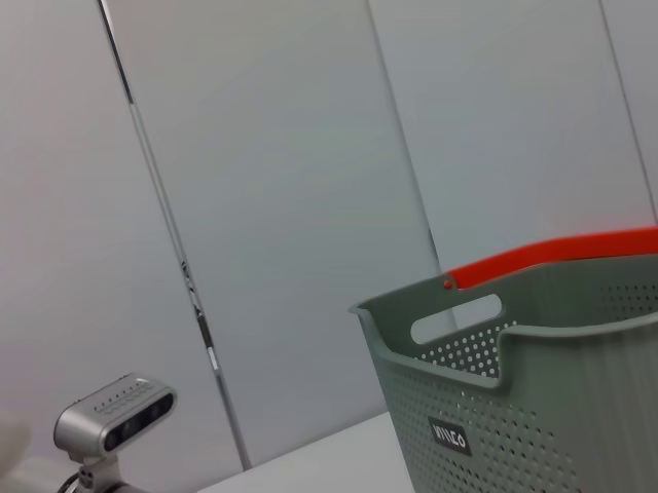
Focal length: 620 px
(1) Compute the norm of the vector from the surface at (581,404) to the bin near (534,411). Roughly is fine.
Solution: 4 centimeters
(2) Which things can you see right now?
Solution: A grey-green perforated basket with a red handle, a small silver camera-like device, a white surface and pale wall panels.
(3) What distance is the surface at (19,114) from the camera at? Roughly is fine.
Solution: 80 centimeters
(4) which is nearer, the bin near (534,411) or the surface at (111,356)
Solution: The bin near (534,411)
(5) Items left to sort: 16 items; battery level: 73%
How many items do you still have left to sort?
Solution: 16 items
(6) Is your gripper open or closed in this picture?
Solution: Can't tell from this view
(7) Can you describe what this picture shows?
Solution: A tilted view shows a grey-green plastic basket with a red handle on the right and a small silver camera-like device at the lower left, in front of pale panels.
